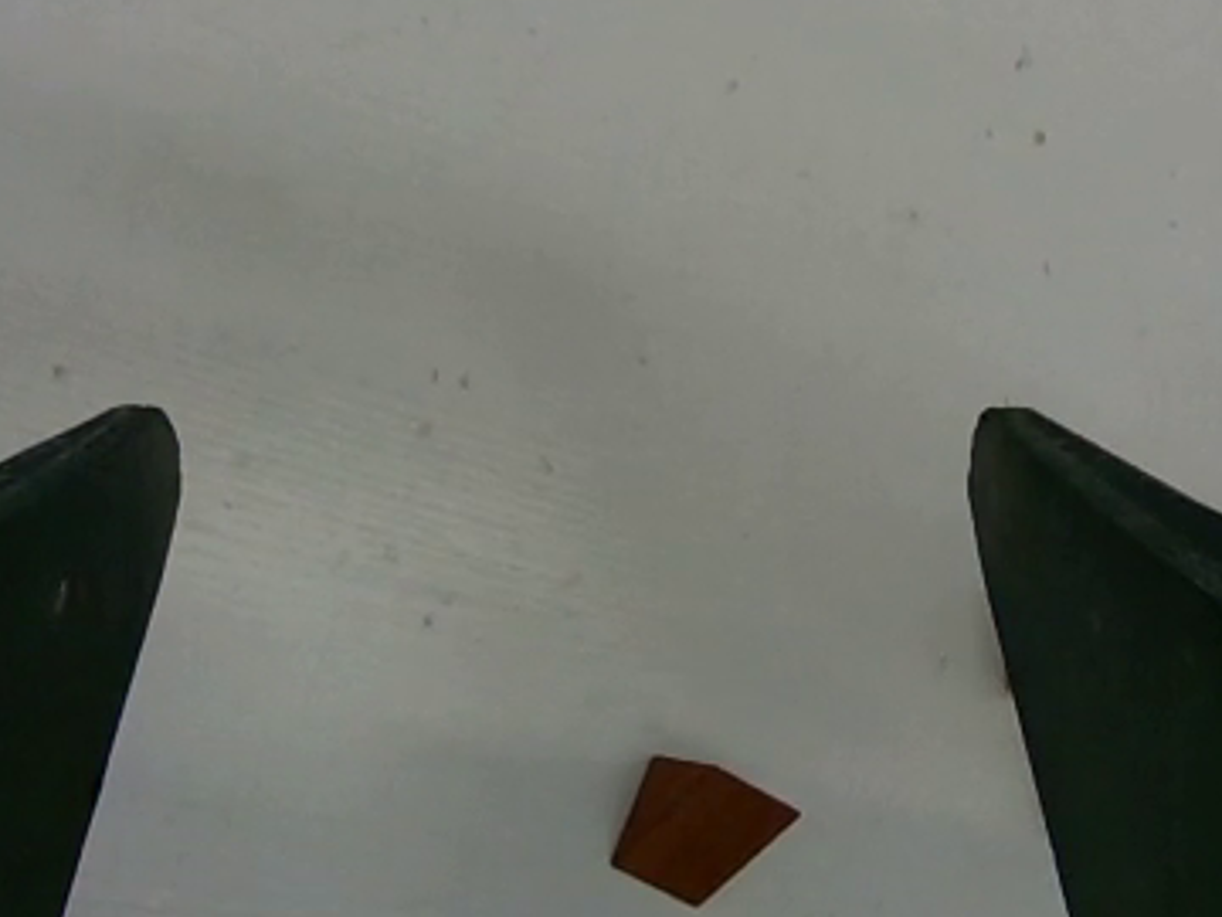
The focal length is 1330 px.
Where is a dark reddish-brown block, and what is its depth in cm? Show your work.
Location: (697, 823)
Edges: (637, 802), (749, 859)
Apparent size = √((749 - 637)² + (859 - 802)²) = 126 px
True size ≈ 3.2 cm
Distance = focal length · true size / apparent size = 1330 · 3.2 / 126 = 33.8 cm
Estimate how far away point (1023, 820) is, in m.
0.41
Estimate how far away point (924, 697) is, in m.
0.40
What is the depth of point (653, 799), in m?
0.33
